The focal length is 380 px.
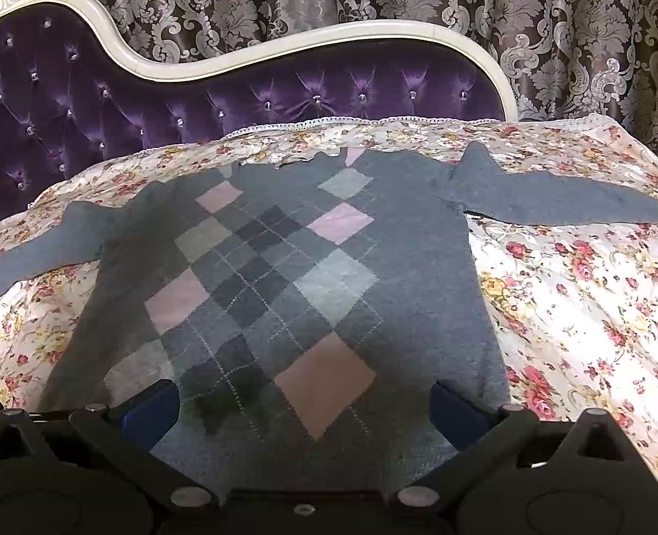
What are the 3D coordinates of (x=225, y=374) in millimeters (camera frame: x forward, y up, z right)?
(234, -68, -66)

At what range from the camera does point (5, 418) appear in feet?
0.204

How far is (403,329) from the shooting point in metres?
0.256

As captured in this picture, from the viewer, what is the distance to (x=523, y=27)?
1.889 ft

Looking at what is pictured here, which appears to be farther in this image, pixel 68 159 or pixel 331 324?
pixel 68 159

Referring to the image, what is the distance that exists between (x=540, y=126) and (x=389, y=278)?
1.832 ft

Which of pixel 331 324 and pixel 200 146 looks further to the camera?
pixel 200 146

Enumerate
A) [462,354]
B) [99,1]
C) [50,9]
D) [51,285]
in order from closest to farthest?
1. [462,354]
2. [51,285]
3. [50,9]
4. [99,1]

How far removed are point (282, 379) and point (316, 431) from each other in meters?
0.046

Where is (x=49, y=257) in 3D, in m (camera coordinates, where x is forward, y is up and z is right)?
(0.401, 0.018, -0.355)

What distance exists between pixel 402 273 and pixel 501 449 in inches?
9.40

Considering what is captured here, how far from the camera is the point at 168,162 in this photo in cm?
60.7

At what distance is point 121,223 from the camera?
1.401 ft

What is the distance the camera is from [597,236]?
1.125 feet

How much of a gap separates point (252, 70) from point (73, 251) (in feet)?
1.559

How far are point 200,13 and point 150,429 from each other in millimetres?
840

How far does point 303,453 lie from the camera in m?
0.184

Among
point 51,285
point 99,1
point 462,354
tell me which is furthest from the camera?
point 99,1

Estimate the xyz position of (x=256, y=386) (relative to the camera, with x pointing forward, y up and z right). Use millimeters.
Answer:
(224, -72, -44)

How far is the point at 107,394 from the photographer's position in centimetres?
22.5

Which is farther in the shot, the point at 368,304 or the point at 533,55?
the point at 533,55

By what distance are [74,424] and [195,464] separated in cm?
13.1

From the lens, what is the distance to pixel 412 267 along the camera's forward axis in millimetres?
308
